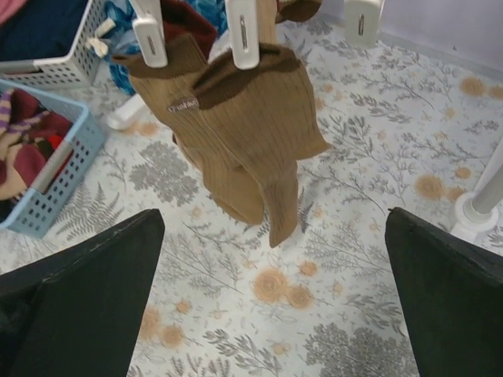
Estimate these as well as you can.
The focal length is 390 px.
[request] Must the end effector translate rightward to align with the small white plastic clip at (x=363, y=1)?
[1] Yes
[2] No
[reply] [1] Yes
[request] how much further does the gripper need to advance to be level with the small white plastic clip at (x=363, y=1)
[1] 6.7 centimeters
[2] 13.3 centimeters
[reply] [1] 6.7 centimeters
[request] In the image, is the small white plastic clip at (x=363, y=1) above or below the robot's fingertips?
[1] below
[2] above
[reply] [2] above
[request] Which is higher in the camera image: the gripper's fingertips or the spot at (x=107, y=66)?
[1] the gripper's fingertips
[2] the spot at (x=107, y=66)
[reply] [2] the spot at (x=107, y=66)
